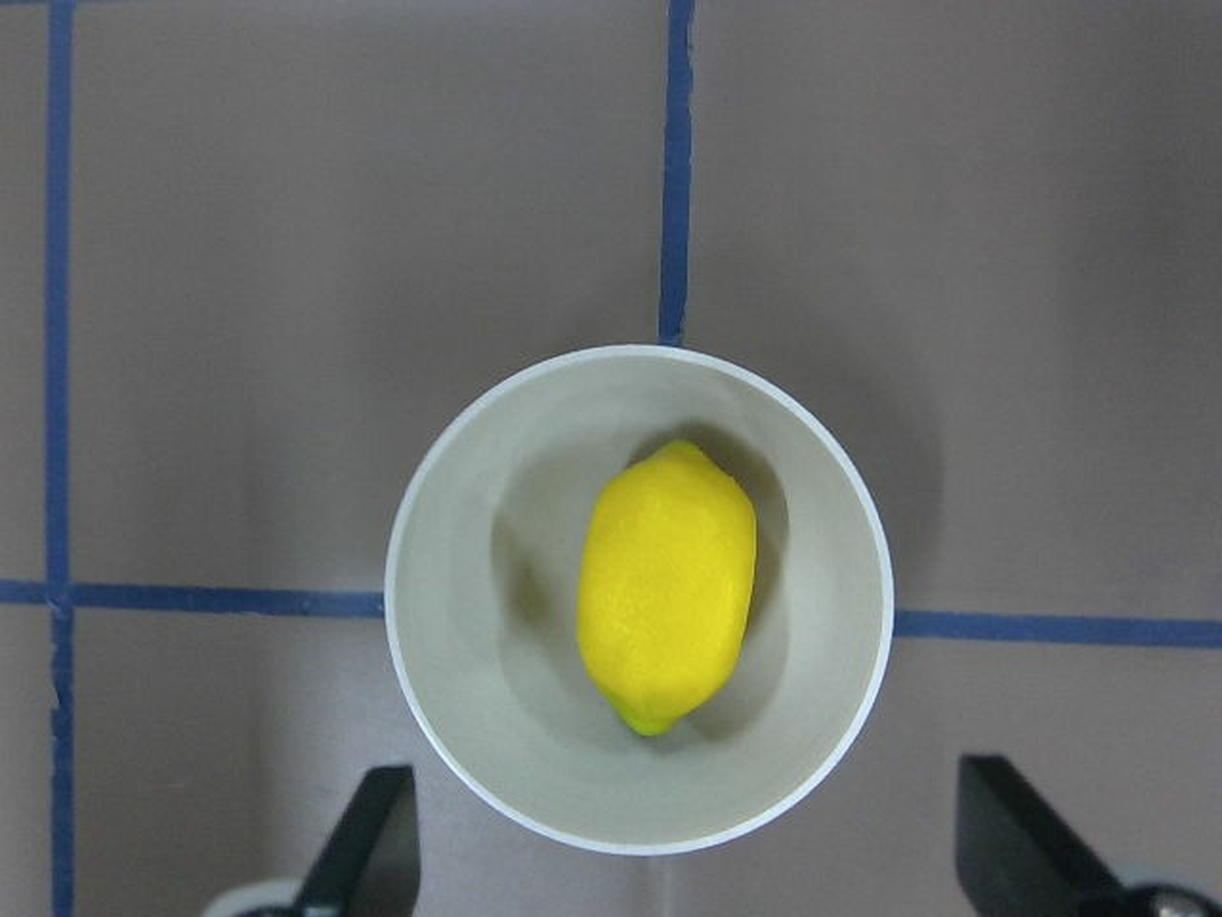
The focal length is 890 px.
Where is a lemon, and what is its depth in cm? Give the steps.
Location: (669, 564)
Opposite edges: (641, 732), (689, 442)
Apparent size = √((689 - 641)² + (732 - 442)²) = 294 px
True size ≈ 9.6 cm
Depth = focal length · true size / apparent size = 890 · 9.6 / 294 = 29.1 cm
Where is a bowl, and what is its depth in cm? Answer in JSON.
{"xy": [499, 501], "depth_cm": 30.8}
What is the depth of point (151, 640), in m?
0.351
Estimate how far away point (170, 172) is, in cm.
34.5
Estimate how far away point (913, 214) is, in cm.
31.9
